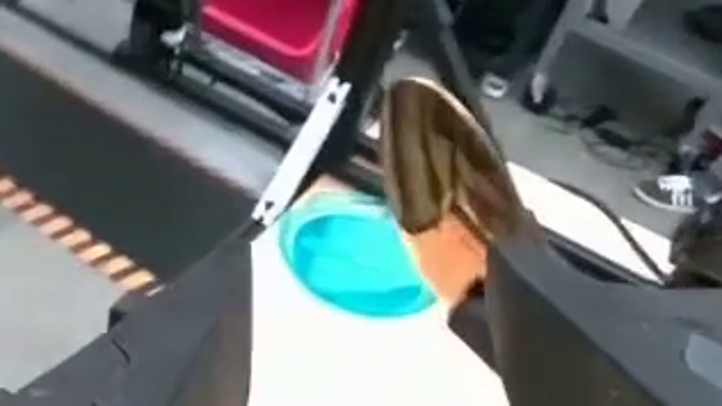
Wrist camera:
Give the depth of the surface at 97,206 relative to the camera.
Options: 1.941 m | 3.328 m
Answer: 1.941 m
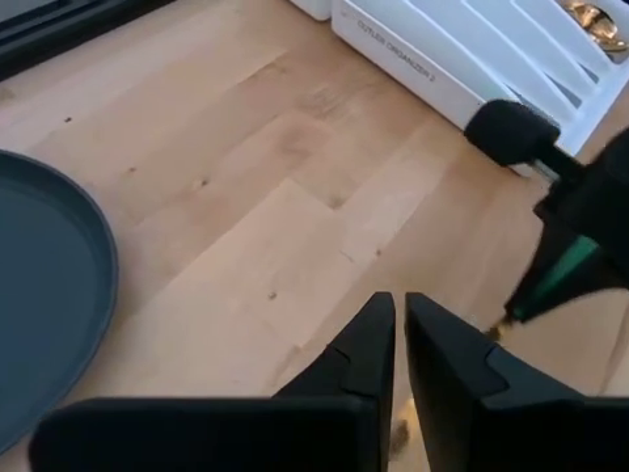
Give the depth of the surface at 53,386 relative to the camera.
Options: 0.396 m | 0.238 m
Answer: 0.238 m
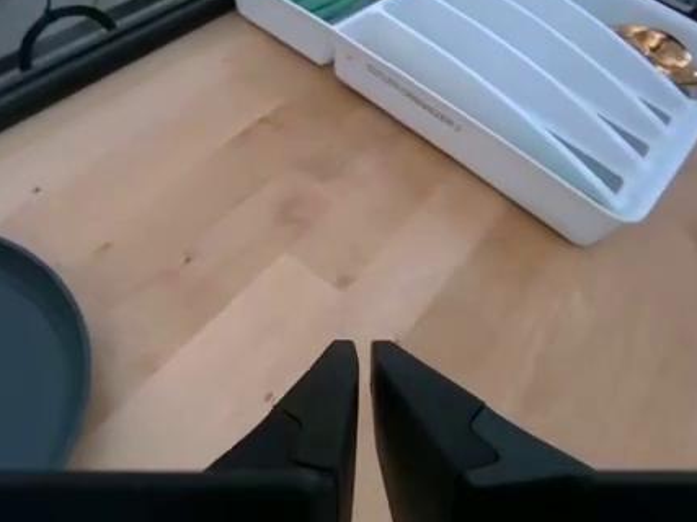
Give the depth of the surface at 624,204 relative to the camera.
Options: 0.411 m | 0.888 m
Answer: 0.411 m
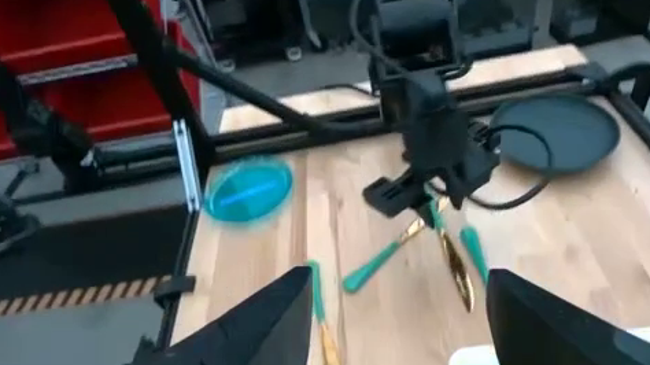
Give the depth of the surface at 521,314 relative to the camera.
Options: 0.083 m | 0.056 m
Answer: 0.083 m
